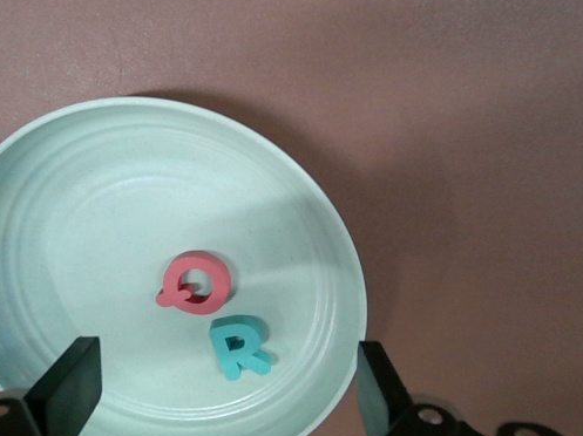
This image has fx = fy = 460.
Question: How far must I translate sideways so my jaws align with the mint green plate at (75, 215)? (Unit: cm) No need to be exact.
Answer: 8 centimeters to the left

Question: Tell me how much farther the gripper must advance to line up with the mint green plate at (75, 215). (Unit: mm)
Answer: 67 millimeters

